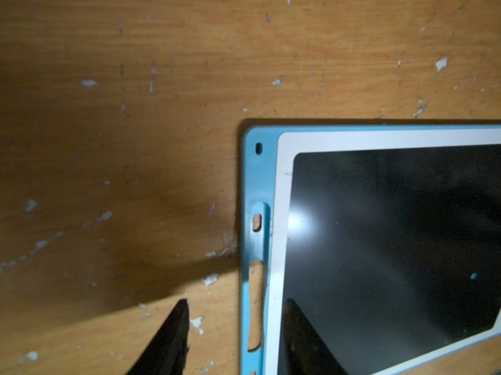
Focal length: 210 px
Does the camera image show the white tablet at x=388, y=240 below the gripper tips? no
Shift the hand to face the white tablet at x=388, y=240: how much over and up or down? right: 9.7 centimetres; up: 0.3 centimetres
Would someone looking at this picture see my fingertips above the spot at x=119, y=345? yes
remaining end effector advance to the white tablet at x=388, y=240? approximately 4.1 centimetres
